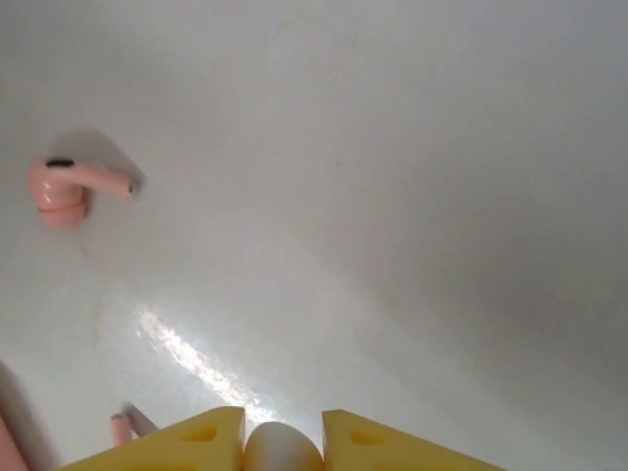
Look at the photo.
Operator: What distance separates the white earbud seen at <280, 461> from the surface at <501, 127>? I need it in centimetres.
Robot: 9.0 cm.
Operator: Say how much deeper the surface at <226, 221> sits than the white earbud seen at <280, 461>. I need it in centimetres.
Robot: 6.5 cm.
Operator: Which is farther out, the surface at <501, 127> or the surface at <191, 263>?
Robot: The surface at <191, 263>.
Operator: At what distance from the camera does the pink earbud seen at <120, 425> appear? I need it in centimetres.
Robot: 15.3 cm.
Operator: Compared to the surface at <571, 342>, how much farther from the lens is the surface at <7, 94>? I need it in centimetres.
Robot: 3.1 cm.
